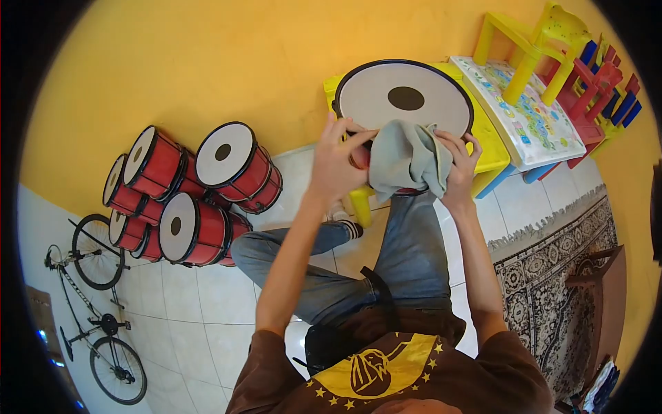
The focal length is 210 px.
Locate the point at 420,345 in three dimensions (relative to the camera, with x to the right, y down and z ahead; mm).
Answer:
(116, 199, 259)

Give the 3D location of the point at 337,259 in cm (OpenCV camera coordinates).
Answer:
(-2.3, 19.1, 85.5)

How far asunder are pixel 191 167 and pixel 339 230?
0.616 metres

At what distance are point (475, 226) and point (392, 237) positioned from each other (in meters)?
0.284

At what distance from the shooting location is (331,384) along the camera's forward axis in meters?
0.224

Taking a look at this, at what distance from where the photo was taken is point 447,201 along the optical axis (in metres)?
0.319

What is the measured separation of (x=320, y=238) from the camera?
72.4 centimetres

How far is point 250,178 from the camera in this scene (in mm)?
735

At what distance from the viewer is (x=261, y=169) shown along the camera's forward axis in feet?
2.536

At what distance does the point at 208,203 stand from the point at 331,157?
0.668m

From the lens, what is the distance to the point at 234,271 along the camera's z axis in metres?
0.881

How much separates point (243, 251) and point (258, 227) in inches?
16.03

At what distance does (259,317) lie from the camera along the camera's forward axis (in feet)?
1.044

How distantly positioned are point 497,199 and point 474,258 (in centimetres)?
69.0

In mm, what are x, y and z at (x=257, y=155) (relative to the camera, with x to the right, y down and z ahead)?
(-324, -216, 745)

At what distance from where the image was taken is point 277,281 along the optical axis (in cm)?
32.5

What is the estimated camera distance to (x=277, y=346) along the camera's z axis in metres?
0.277
